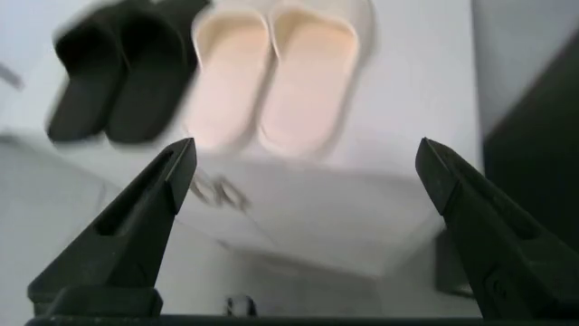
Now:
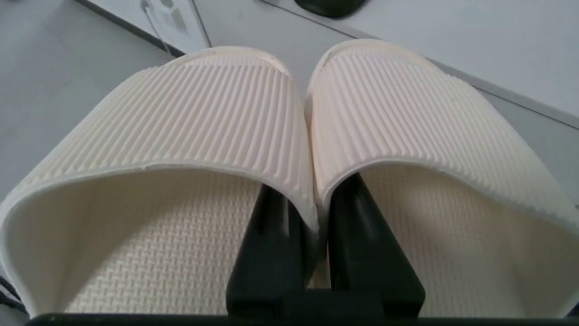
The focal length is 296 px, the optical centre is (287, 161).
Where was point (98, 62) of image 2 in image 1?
[23, 184]
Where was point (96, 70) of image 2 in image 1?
[24, 192]
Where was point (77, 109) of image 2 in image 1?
[15, 239]
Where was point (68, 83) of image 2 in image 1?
out of view
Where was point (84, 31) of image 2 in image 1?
[0, 158]
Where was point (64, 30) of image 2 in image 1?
out of view
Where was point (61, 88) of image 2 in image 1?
out of view
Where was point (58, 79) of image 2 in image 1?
out of view
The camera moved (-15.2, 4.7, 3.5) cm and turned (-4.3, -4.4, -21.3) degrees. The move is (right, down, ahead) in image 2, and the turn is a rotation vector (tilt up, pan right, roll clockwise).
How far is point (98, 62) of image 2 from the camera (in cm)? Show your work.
Match in image 1: (23, 184)
Lens distortion: small
With the camera's turn undone = (23, 184) rotated by (4.3, 4.4, 21.3) degrees = (72, 73)
Parallax in x = 72 - 98 = -26 px
Pixels from centre = 72 - 287 = -215 px
Depth = (focal length * move right - pixels from centre * move ahead) / parallax = (296 * (-15.2) - (-215) * 3.5) / (-26) = (-4499.2 - (-752.5)) / (-26) = -3746.7 / (-26) = 144.1 cm
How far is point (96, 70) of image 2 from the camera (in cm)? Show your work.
Match in image 1: (24, 192)
Lens distortion: small
With the camera's turn undone = (24, 192) rotated by (4.3, 4.4, 21.3) degrees = (70, 81)
Parallax in x = 70 - 96 = -26 px
Pixels from centre = 70 - 287 = -217 px
Depth = (focal length * move right - pixels from centre * move ahead) / parallax = (296 * (-15.2) - (-217) * 3.5) / (-26) = (-4499.2 - (-759.5)) / (-26) = -3739.7 / (-26) = 143.8 cm
